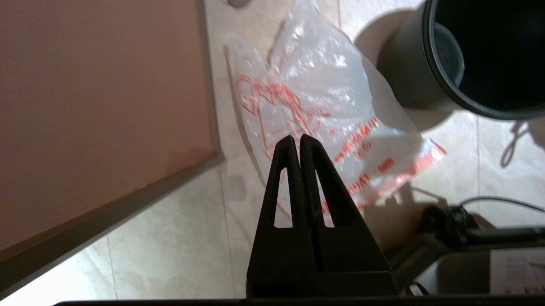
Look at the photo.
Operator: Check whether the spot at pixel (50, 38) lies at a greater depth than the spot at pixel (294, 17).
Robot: No
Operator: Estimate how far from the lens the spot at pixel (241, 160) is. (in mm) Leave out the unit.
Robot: 665
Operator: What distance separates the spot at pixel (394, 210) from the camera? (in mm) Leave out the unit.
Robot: 659
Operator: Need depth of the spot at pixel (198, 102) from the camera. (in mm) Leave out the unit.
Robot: 525
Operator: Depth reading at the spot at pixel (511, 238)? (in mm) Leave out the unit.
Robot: 424
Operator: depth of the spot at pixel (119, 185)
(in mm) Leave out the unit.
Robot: 247
